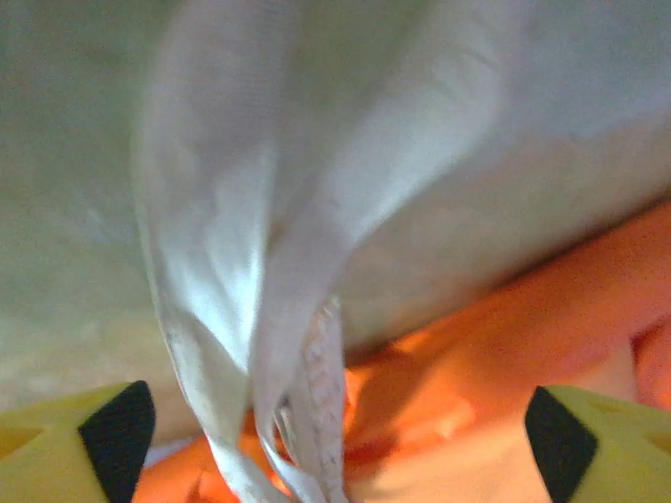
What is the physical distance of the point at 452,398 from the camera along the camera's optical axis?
0.169 metres

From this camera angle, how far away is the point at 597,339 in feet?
0.591

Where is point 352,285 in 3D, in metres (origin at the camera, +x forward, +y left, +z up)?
(0.141, -0.006, -0.012)

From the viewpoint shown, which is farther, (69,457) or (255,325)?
(255,325)

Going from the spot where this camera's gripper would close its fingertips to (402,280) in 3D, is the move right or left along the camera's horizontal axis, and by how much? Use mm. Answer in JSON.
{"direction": "right", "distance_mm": 24}

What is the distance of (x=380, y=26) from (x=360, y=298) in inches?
3.91

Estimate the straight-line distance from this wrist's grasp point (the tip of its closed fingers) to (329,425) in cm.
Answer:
6.6

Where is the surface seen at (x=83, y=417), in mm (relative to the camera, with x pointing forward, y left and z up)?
(73, 45, -30)

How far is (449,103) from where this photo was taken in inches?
3.58

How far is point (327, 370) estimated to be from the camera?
144 mm

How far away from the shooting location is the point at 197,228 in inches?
3.44

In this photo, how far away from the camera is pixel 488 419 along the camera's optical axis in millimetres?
166

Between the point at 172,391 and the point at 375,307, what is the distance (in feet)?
0.266

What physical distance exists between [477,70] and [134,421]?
0.342 feet

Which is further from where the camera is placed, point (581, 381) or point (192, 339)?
point (581, 381)

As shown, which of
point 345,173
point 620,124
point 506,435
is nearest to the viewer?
point 345,173

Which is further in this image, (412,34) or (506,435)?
(506,435)

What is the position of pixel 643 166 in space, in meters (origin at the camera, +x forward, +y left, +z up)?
(0.172, -0.130, 0.036)

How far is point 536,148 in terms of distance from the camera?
123mm

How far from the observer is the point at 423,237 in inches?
5.34

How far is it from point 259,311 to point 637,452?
0.279ft

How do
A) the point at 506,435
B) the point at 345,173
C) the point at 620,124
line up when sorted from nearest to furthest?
the point at 345,173, the point at 620,124, the point at 506,435

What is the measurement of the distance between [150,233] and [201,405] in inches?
2.30

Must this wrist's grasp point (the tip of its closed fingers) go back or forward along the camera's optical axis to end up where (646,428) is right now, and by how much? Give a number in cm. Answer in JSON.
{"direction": "back", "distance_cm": 2.5}

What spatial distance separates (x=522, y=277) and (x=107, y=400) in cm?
19.7

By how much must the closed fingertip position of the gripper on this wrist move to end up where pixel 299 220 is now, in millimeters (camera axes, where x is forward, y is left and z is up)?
(5, 10, 37)

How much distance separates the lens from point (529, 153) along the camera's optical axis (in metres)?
0.123
